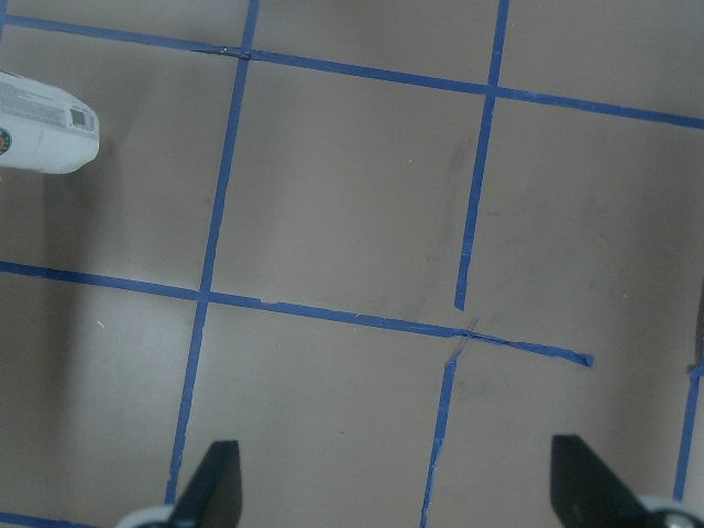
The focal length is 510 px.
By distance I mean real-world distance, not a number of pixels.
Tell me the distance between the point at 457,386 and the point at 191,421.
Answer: Looks like 25.7 cm.
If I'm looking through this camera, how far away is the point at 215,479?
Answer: 12.3 cm or so.
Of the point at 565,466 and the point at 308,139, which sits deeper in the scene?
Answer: It would be the point at 308,139.
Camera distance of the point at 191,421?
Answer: It's 49.0 cm away.
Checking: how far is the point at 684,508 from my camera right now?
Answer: Looks like 49.2 cm.
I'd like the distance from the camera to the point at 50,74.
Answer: Approximately 49.4 cm.
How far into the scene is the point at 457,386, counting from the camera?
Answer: Approximately 49.3 cm.
